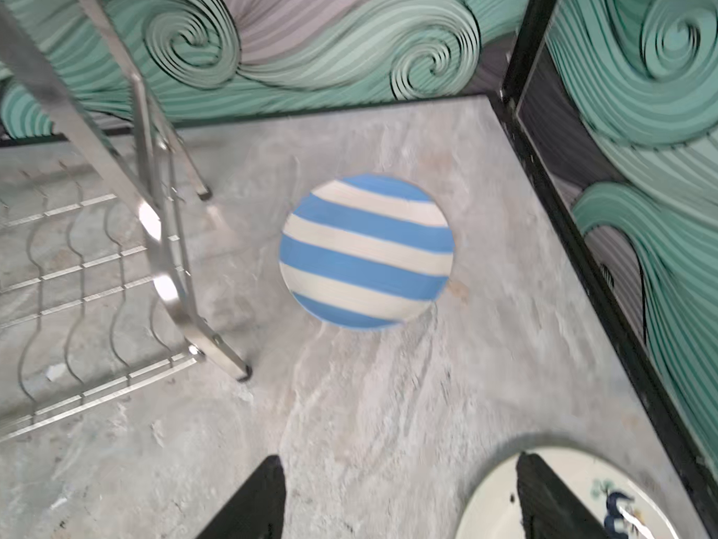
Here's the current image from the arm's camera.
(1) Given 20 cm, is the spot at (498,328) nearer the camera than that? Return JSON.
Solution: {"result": false}
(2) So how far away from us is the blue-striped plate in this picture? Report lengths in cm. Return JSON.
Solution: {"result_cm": 41.6}
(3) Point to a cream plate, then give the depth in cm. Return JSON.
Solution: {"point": [487, 532], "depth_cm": 28.3}
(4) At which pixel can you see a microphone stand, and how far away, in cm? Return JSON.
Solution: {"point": null, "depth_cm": null}
